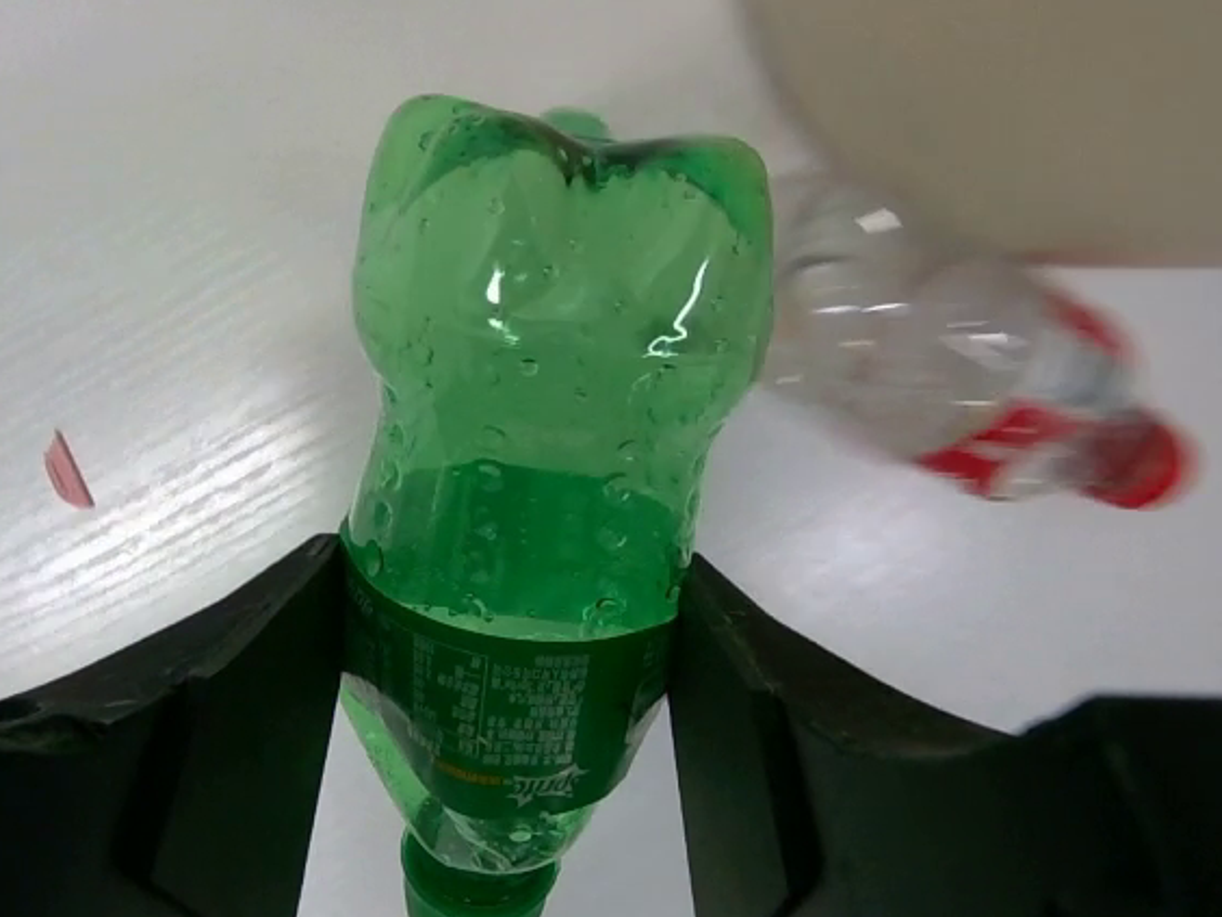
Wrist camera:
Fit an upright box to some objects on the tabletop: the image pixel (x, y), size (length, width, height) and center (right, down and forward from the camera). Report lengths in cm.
- clear plastic bottle: [976, 371]; [15.5, 5.3, 5.9]; [10.0, -2.0, 25.0] cm

